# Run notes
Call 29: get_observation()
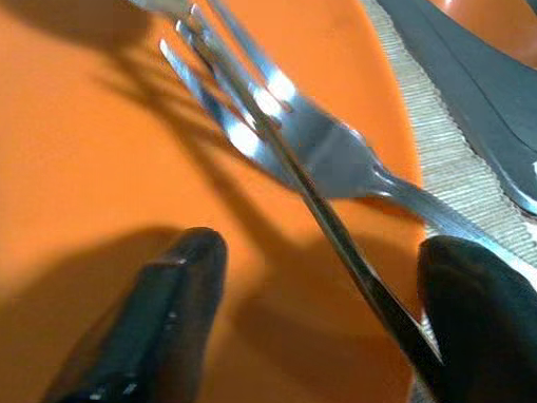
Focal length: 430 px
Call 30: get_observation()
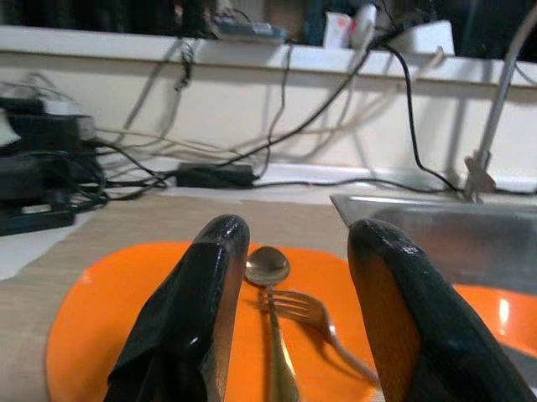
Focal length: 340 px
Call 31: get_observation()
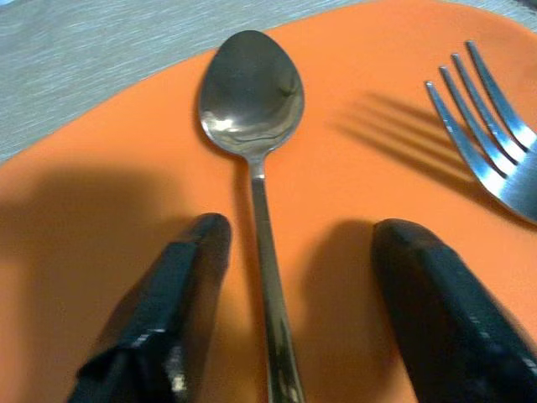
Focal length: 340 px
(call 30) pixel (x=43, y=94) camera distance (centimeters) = 59.9
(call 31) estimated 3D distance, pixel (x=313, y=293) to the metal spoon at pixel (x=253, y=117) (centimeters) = 6.4
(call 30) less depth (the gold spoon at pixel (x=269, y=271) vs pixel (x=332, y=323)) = pixel (x=332, y=323)
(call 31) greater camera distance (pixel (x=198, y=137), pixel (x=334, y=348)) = pixel (x=198, y=137)
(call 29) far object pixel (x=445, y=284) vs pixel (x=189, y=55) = pixel (x=189, y=55)
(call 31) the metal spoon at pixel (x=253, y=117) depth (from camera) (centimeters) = 12.2
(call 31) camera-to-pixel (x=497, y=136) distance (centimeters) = 10.8
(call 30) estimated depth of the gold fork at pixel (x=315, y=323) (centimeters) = 24.4
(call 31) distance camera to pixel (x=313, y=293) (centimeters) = 9.6
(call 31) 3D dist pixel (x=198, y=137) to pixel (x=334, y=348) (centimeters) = 8.5
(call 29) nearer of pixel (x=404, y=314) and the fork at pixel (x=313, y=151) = pixel (x=404, y=314)
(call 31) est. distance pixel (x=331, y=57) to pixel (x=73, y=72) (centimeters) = 13.8
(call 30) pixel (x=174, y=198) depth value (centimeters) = 53.0
